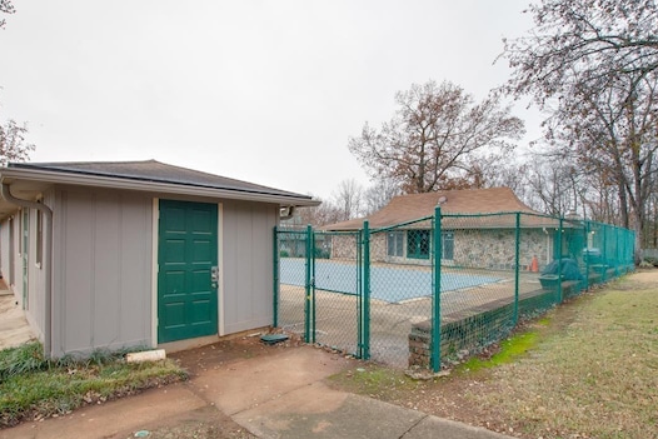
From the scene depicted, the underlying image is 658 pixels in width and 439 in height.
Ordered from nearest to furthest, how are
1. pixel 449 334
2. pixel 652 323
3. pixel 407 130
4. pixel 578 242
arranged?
pixel 449 334 < pixel 652 323 < pixel 578 242 < pixel 407 130

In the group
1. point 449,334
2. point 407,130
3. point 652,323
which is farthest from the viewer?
point 407,130

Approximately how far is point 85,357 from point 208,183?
9.14ft

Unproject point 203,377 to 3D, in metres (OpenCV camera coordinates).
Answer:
(-1.49, 1.87, 4.08)

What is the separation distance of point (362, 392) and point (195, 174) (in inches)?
185

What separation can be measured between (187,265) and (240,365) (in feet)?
5.39

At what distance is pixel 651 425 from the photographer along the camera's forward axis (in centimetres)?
281

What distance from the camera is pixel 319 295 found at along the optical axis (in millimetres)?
10303

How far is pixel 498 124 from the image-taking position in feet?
80.5

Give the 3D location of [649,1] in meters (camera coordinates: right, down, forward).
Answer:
(5.01, -3.39, 5.90)

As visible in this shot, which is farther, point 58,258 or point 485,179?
point 485,179

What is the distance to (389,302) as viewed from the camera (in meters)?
9.09

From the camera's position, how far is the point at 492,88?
749cm

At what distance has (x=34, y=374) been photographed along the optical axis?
12.3 feet

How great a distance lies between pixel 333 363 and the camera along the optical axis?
14.9 feet

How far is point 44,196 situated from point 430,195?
21186mm

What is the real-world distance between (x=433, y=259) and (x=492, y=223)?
14618mm

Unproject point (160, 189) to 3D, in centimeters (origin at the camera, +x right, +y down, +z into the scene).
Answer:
(-216, -38, 452)

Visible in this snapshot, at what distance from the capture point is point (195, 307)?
5.14 meters

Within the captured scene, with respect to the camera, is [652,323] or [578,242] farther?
[578,242]

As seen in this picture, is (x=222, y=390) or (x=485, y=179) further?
(x=485, y=179)

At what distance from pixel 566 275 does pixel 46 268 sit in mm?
10468

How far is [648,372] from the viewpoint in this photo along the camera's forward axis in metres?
3.90
